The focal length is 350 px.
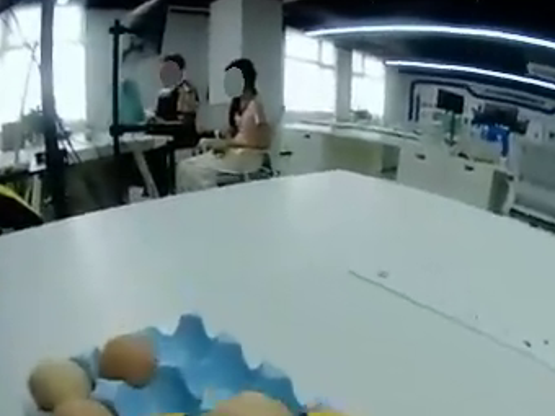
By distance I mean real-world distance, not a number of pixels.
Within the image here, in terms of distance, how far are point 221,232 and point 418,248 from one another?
0.309m

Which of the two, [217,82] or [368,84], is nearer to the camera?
[217,82]

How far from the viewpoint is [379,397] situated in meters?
0.215

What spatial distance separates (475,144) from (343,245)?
2.403 metres

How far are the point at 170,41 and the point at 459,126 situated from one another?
4593 millimetres

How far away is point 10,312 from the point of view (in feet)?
0.869

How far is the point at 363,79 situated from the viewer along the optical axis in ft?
20.618

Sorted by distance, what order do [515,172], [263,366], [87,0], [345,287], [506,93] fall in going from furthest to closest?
1. [506,93]
2. [87,0]
3. [515,172]
4. [345,287]
5. [263,366]

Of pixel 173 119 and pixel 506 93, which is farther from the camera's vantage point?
pixel 506 93

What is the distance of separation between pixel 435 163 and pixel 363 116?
3.817 metres

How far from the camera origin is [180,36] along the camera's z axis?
14.018ft

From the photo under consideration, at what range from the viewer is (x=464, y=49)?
517.7cm

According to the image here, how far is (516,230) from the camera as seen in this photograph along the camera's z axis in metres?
0.657

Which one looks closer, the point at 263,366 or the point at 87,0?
the point at 263,366

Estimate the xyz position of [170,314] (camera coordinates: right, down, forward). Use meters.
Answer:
(-0.101, 0.099, 0.301)

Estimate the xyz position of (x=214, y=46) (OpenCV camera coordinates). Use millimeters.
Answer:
(-773, -2162, 4123)

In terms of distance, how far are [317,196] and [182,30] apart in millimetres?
4530

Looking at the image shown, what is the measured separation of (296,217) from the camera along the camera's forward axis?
0.609 metres

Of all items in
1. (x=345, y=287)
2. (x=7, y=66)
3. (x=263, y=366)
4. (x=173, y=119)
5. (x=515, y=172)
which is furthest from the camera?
(x=7, y=66)

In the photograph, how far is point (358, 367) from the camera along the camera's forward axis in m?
0.246

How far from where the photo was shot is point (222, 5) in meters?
3.864

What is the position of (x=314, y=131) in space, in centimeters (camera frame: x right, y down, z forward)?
(34.9, -72.4, 315.9)

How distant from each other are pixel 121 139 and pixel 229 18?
9.262 feet
